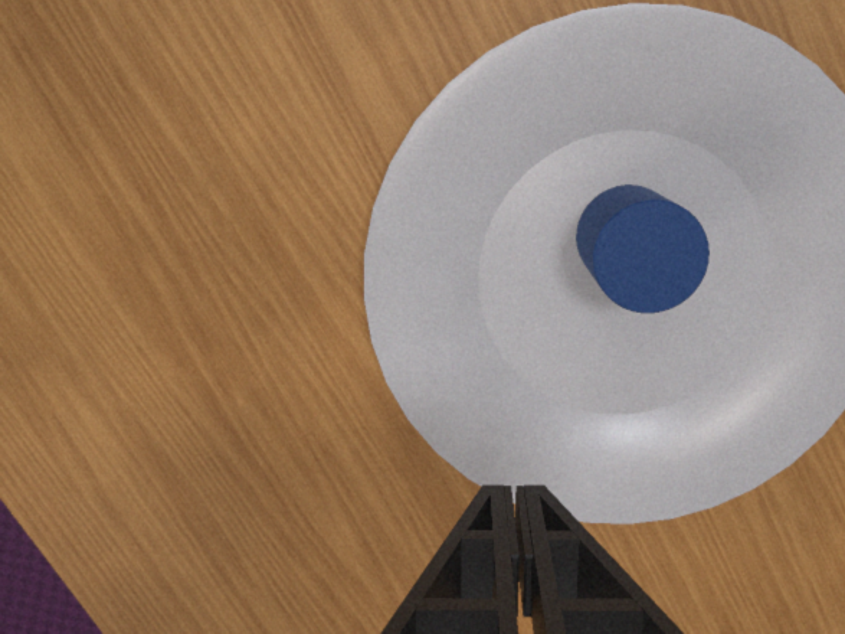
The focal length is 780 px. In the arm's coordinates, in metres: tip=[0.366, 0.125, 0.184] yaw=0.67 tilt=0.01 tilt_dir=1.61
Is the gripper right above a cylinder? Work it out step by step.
Cylinder: at (642, 248)
Going straight down, the gripper lands at: (490, 324)
Error right in the image ≈ 0.045 m
Error up in the image ≈ 0.036 m
Image right, in the arm's axes = (cos(yaw), sin(yaw)) = (cos(0.67), sin(0.67)) = (0.784, 0.621)
Image up, in the arm's axes = (-sin(yaw), cos(yaw)) = (-0.621, 0.784)
Move = error right * image right + error up * image up = 0.045 * (0.784, 0.621) + 0.036 * (-0.621, 0.784) = (0.013, 0.056) m
New position = tip + move = (0.366, 0.125) + (0.013, 0.056) = (0.379, 0.181) m
Distance to move = sqrt(0.013^2 + 0.056^2) = 0.057 m
Lined up (within 0.02 m)? 0.057 >= 0.02, so no
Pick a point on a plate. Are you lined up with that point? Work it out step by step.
Plate: at (530, 309)
Going straight down, the gripper lands at: (490, 324)
Error right in the image ≈ 0.014 m
Error up in the image ≈ 0.005 m
Image right, in the arm's axes = (cos(yaw), sin(yaw)) = (cos(0.67), sin(0.67)) = (0.784, 0.621)
Image up, in the arm's axes = (-sin(yaw), cos(yaw)) = (-0.621, 0.784)
Move = error right * image right + error up * image up = 0.014 * (0.784, 0.621) + 0.005 * (-0.621, 0.784) = (0.008, 0.013) m
New position = tip + move = (0.366, 0.125) + (0.008, 0.013) = (0.374, 0.138) m
Distance to move = sqrt(0.008^2 + 0.013^2) = 0.015 m
Lined up (within 0.02 m)? 0.015 < 0.02, so yes
